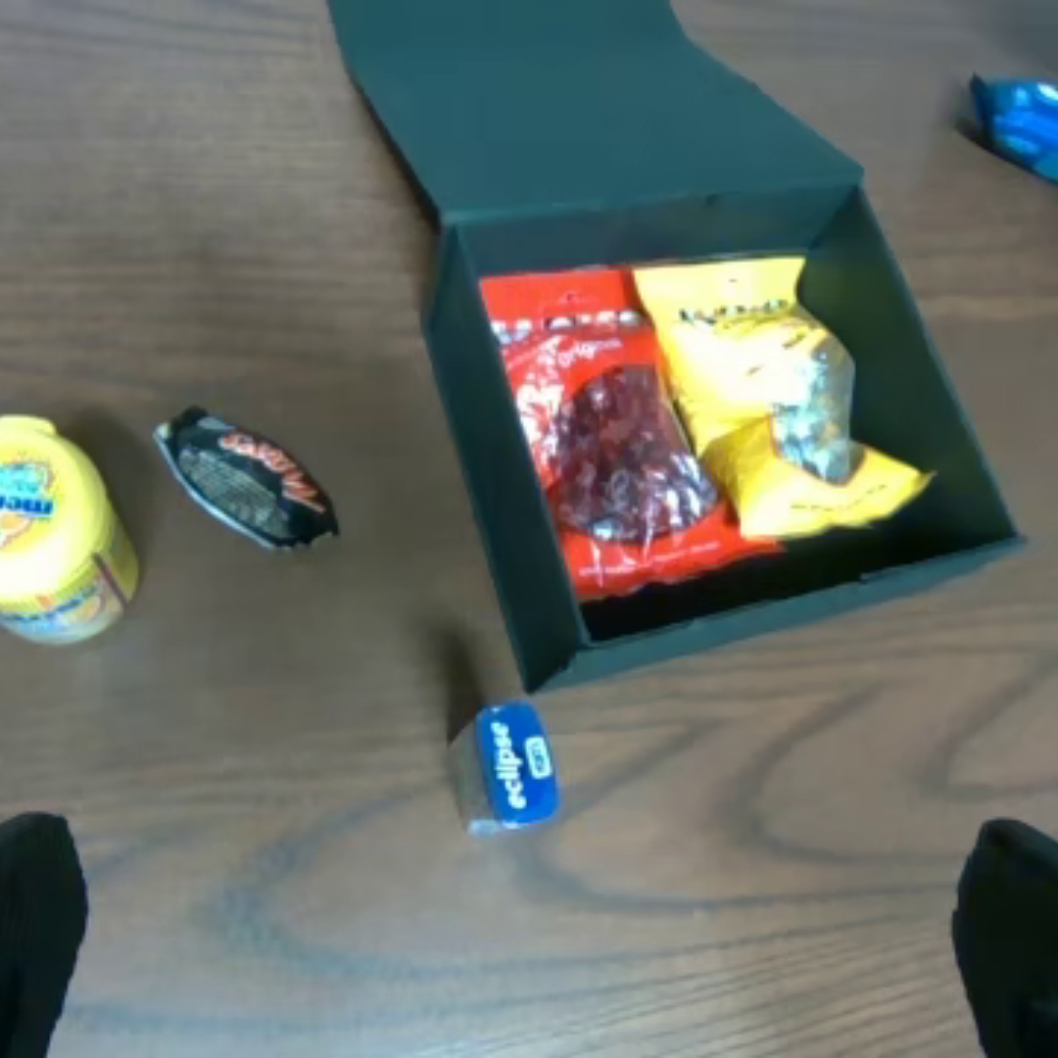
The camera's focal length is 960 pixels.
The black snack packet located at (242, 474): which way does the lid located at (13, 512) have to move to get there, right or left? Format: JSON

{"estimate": "right"}

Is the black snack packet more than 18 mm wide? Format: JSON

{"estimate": true}

